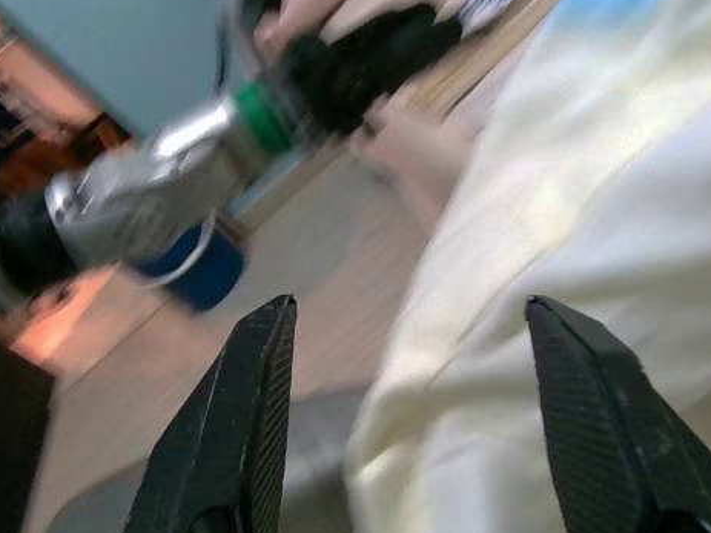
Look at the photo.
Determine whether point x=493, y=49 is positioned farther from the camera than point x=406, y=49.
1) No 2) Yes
2
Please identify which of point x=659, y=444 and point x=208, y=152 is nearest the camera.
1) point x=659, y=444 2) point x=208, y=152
1
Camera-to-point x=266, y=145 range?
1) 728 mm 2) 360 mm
2
